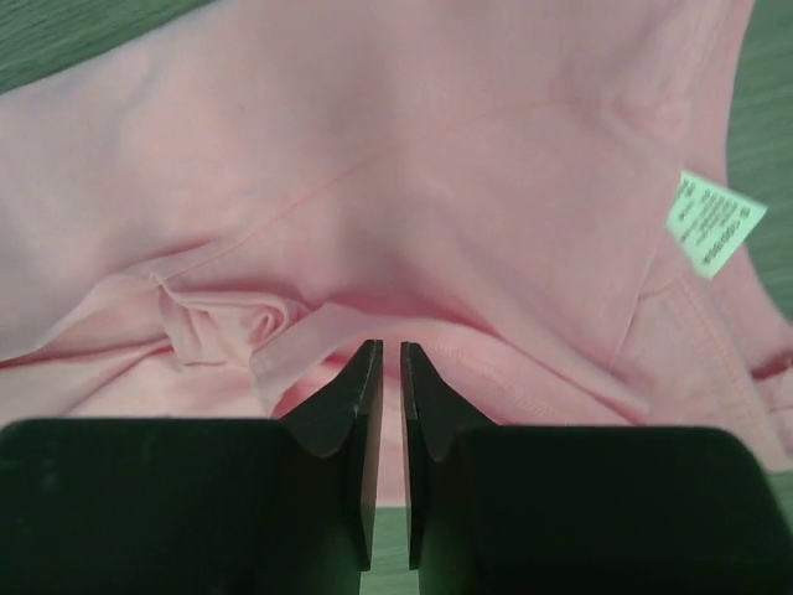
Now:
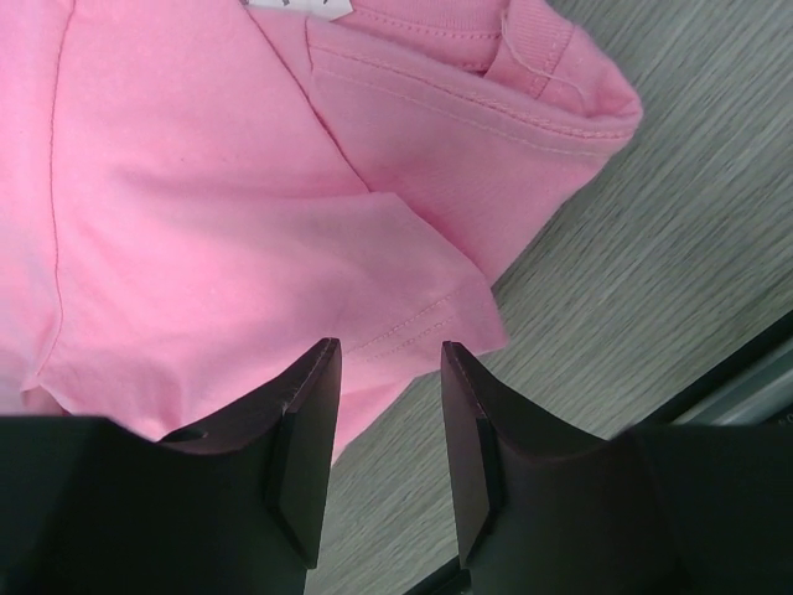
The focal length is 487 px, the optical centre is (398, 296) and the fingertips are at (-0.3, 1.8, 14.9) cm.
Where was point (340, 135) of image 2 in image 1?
[634, 337]
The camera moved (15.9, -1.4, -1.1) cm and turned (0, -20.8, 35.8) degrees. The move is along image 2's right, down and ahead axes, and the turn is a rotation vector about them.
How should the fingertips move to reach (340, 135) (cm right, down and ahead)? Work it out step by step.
Match in image 1: (634, 337)
Lens distortion: small
Without the rotation = (634, 337) rotated by (0, 20.8, -35.8) degrees = (870, 95)
Disparity in x = 870 - 340 = 530 px
Pixels from centre = 870 - 398 = 472 px
Depth = (focal length * move right - pixels from centre * move ahead) / disparity = (487 * 15.9 - 472 * (-1.1)) / 530 = (7743.3 - (-519.2)) / 530 = 8262.5 / 530 = 15.6 cm
Right of the camera = (x - centre x) * depth / focal length = (340 - 398) * 15.6 / 487 = -1.9 cm
Down from the camera = (y - centre y) * depth / focal length = (135 - 296) * 15.6 / 487 = -5.2 cm
Offset = (right, down, depth) - fingertips = (-1.9, -5.2, 15.6) - (-0.3, 1.8, 14.9) = (-1.6, -7.0, 0.7) cm
Would the fingertips close on that exact spot? no
